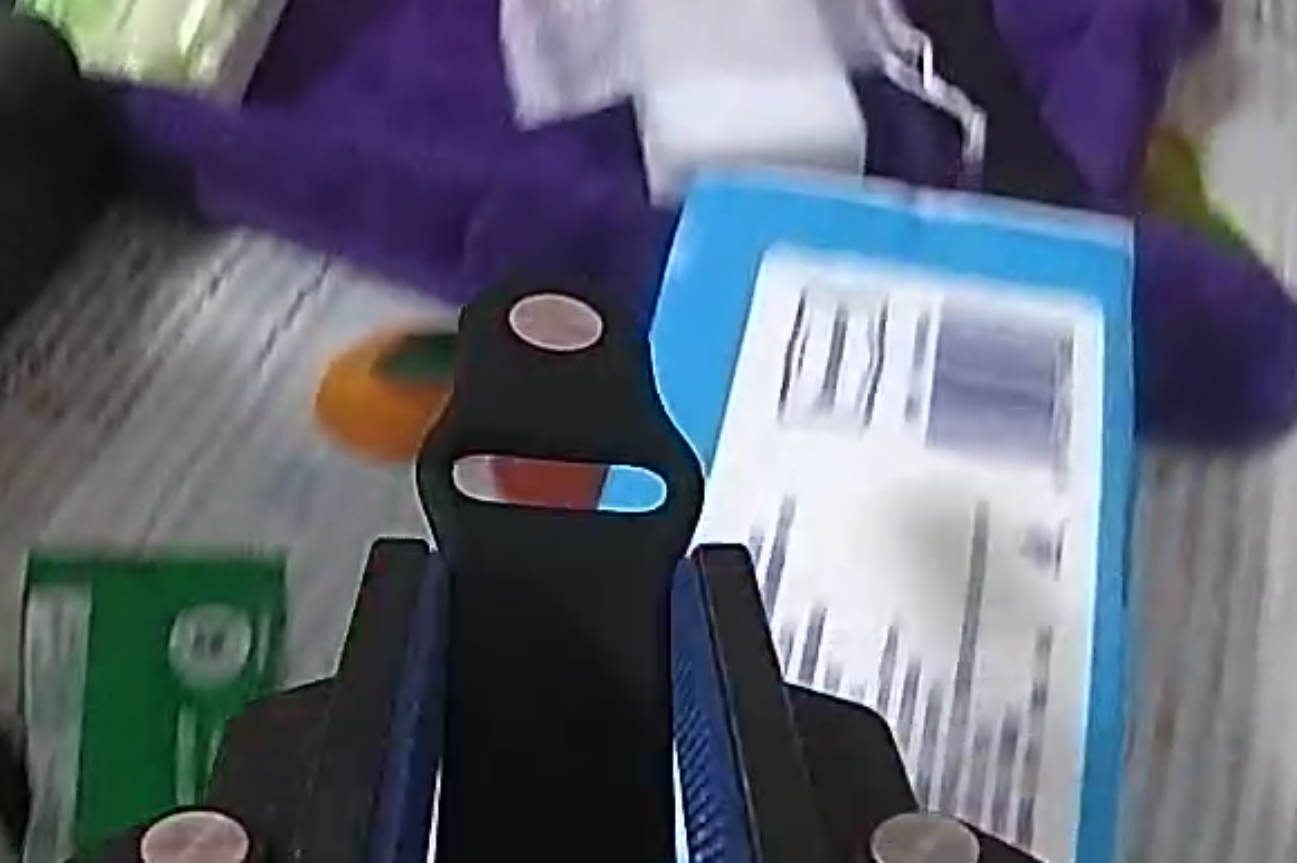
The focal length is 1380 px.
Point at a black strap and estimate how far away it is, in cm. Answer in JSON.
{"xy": [555, 504], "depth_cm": 13.2}
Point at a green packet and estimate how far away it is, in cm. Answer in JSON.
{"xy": [153, 683], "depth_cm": 25.0}
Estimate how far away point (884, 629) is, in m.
0.196
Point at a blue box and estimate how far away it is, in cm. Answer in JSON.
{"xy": [913, 504], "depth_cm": 21.1}
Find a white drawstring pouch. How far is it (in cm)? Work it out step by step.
Position in the image: (689, 12)
Endpoints: (503, 74), (905, 9)
Span in pixels = √((905 − 503)² + (74 − 9)²) = 407 px
Physical span ≈ 10.5 cm
Depth = focal length × physical span / span in pixels = 1380 × 10.5 / 407 = 35.6 cm
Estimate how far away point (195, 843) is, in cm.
7.8
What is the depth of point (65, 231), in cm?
34.1
